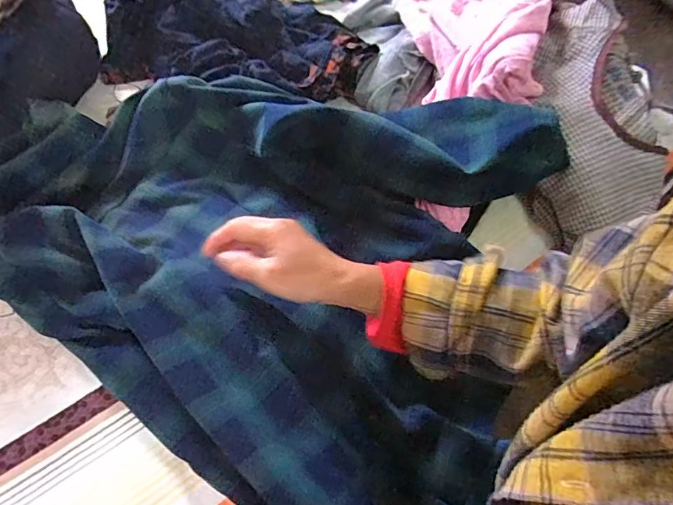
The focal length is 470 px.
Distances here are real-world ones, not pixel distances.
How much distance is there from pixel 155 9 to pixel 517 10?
1.628ft

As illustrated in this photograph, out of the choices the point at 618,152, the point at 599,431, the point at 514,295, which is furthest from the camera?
the point at 618,152

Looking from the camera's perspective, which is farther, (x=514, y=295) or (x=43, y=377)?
(x=43, y=377)

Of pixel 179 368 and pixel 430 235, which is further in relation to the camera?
pixel 430 235

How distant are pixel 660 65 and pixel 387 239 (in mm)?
1761

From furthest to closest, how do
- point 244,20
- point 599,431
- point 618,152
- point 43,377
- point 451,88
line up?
point 244,20 → point 451,88 → point 618,152 → point 43,377 → point 599,431

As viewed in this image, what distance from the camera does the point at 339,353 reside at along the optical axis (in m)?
0.489

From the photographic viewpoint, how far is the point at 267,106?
1.871ft

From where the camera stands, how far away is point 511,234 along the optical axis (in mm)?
602

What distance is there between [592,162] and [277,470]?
18.61 inches

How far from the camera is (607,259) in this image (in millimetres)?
346

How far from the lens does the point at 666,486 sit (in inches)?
9.01

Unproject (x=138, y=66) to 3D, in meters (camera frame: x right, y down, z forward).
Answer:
(-0.299, -0.276, 0.718)

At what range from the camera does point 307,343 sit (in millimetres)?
481

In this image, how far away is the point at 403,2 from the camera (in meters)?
0.727

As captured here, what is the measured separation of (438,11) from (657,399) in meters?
0.632

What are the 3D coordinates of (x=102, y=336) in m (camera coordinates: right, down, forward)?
(-0.246, 0.089, 0.475)

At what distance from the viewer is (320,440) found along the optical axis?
1.400 feet

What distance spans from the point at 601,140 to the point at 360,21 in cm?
38.9

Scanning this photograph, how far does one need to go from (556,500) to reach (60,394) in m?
0.469

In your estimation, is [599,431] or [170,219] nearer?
[599,431]

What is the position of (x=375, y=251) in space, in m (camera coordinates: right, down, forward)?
(0.044, 0.000, 0.546)

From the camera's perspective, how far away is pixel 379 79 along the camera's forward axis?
65.7cm
